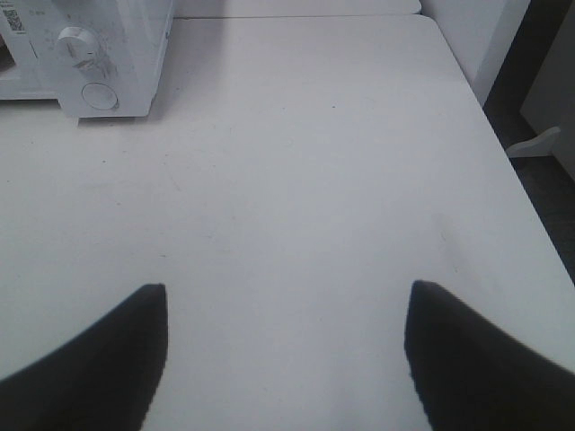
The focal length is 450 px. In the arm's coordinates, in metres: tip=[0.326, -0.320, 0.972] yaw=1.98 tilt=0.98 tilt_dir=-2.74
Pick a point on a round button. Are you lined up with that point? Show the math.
Round button: at (99, 96)
Spot straight below the gripper: below the image
Error right in the image ≈ -0.191 m
Error up in the image ≈ 0.331 m
Image right, in the arm's axes = (cos(yaw), sin(yaw)) = (cos(1.98), sin(1.98)) = (-0.398, 0.917)
Image up, in the arm's axes = (-sin(yaw), cos(yaw)) = (-0.917, -0.398)
Move = error right × image right + error up × image up = -0.191 × (-0.398, 0.917) + 0.331 × (-0.917, -0.398) = (-0.228, -0.307) m
New position = tip + move = (0.326, -0.320) + (-0.228, -0.307) = (0.098, -0.627) m
Length of the move = √((-0.228)² + (-0.307)²) = 0.382 m
Lined up (within 0.02 m)? 0.382 ≥ 0.02, so no
